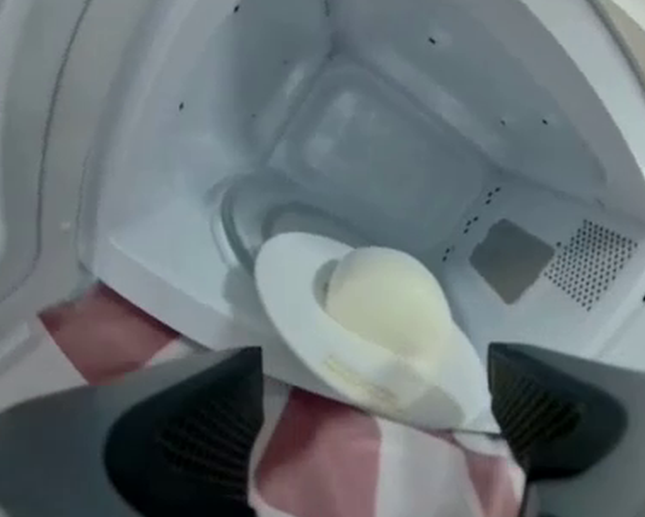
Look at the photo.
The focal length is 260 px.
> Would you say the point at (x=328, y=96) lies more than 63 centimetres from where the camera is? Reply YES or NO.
NO
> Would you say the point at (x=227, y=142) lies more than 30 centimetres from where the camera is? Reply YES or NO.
NO
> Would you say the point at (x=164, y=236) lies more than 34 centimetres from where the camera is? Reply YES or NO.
NO
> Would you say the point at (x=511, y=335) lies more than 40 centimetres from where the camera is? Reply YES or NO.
NO
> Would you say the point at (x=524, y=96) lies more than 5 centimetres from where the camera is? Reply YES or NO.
YES
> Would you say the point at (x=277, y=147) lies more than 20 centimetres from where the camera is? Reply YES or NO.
YES
